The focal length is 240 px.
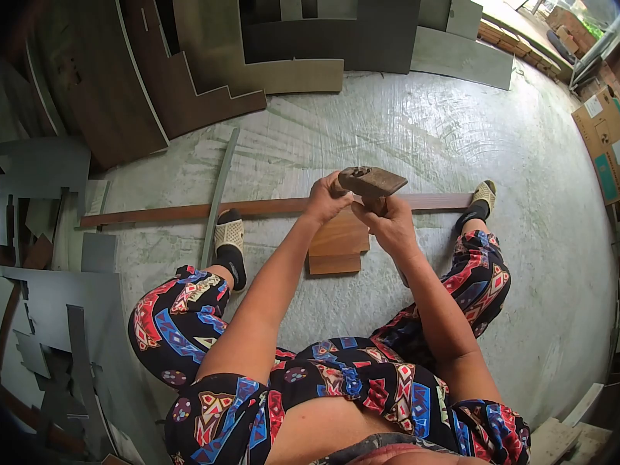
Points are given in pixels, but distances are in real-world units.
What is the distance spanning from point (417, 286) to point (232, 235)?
0.480m

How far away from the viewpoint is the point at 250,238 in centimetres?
66.8

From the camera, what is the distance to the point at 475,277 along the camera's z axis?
0.332 metres

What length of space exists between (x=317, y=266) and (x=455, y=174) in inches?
22.96

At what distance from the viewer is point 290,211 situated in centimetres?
67.8

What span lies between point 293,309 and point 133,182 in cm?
74.6

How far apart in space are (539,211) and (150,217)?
1.604 metres

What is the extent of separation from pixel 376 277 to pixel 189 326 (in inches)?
20.37

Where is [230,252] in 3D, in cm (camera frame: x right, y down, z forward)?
(-20.9, 5.5, 60.3)

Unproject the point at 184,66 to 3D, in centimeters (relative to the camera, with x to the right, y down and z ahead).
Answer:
(-43.4, -54.7, 57.2)

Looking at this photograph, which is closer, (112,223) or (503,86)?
(112,223)

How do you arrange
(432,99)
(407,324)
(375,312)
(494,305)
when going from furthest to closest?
(432,99), (375,312), (407,324), (494,305)

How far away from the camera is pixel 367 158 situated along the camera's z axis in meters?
0.716

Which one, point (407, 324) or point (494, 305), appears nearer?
point (494, 305)

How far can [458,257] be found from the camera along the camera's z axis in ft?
1.436

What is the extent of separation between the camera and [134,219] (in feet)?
2.236

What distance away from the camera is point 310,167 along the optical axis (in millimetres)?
709

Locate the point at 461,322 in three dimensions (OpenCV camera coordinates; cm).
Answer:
(22.2, 13.8, 28.3)

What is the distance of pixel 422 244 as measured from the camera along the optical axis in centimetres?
66.8

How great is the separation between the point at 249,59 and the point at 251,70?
57mm

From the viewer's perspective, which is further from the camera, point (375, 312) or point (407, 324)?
point (375, 312)

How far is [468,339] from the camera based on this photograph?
0.272 m

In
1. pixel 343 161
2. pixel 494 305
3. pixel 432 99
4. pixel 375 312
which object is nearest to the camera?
pixel 494 305
